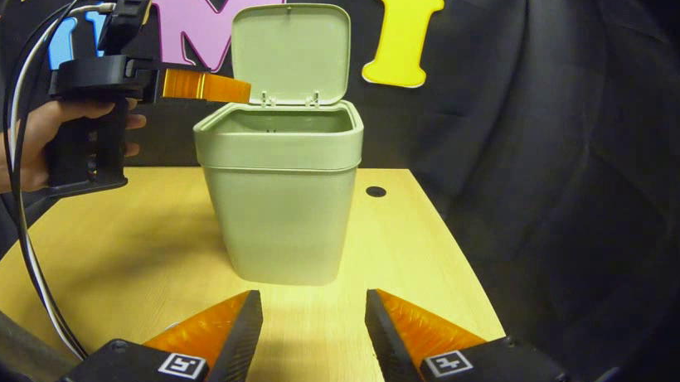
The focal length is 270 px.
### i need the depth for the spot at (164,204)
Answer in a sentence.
The spot at (164,204) is at a depth of 0.566 m.

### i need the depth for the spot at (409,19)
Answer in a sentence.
The spot at (409,19) is at a depth of 0.449 m.

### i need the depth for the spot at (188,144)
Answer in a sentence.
The spot at (188,144) is at a depth of 0.660 m.

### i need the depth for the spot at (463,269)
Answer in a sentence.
The spot at (463,269) is at a depth of 0.455 m.

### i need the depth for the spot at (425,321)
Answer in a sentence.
The spot at (425,321) is at a depth of 0.107 m.

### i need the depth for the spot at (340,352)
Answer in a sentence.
The spot at (340,352) is at a depth of 0.306 m.

